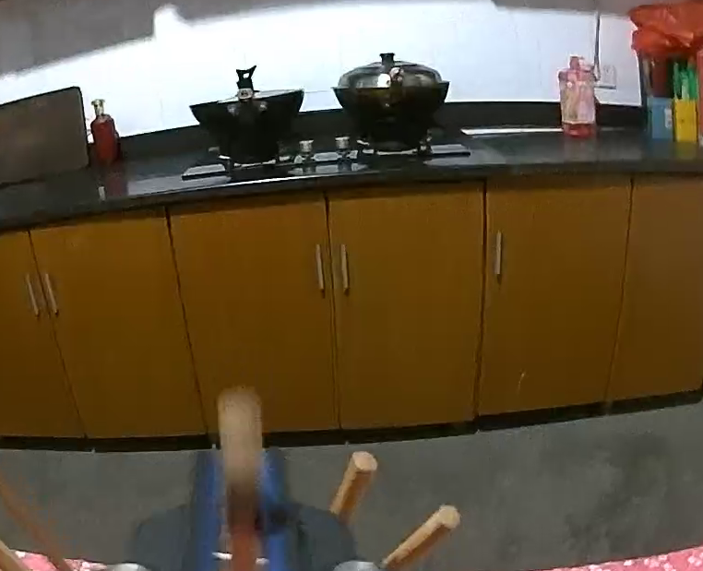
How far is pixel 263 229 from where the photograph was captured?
4.316ft

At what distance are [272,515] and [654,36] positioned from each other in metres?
2.040

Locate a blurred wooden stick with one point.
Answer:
(241, 439)

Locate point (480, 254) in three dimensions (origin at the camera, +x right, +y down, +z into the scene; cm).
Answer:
(31.8, -7.9, 137.1)

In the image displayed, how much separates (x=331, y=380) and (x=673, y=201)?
41.50 inches

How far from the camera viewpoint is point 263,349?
142.9cm

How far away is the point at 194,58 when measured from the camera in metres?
1.687

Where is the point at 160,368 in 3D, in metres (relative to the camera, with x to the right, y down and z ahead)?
(-0.505, 0.219, 1.434)

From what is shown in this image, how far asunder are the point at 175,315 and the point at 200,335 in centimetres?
8.3

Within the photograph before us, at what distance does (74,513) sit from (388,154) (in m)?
1.250

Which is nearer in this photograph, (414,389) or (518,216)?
(518,216)

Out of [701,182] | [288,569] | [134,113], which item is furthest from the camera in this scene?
[134,113]

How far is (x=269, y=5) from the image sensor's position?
1.648 metres

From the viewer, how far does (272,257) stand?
1.341m

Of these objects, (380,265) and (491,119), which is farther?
(491,119)

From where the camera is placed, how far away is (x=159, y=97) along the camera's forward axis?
1721mm

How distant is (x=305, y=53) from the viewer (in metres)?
1.706

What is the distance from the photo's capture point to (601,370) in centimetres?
151.4
